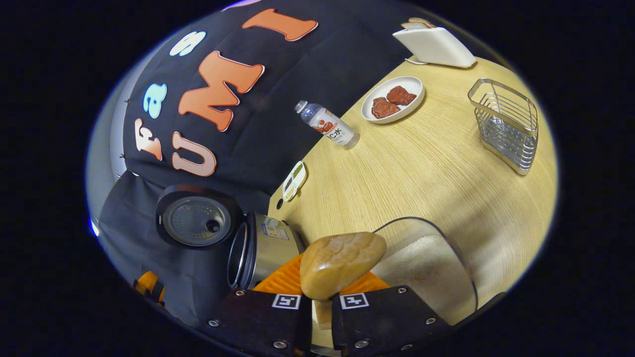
front-most of the spot at (351,129), the spot at (418,103):
the spot at (418,103)
the spot at (320,97) camera depth:
21.6 inches
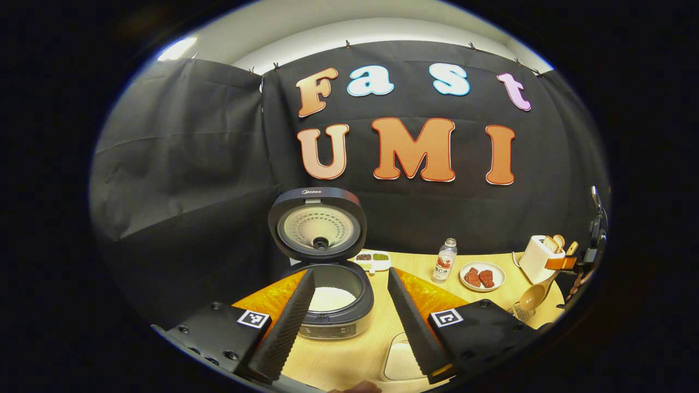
front-most of the small sectioned dish at (372,260), the spot at (282,239):
the spot at (282,239)
the rice cooker at (333,311) camera depth:
11.2 inches
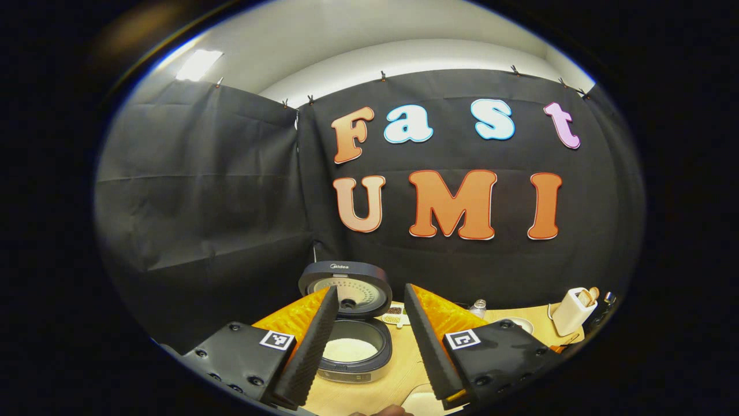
front-most of the open rice cooker at (352,332), the spot at (355,230):
the open rice cooker at (352,332)
the spot at (293,108) camera depth:
45.3 inches
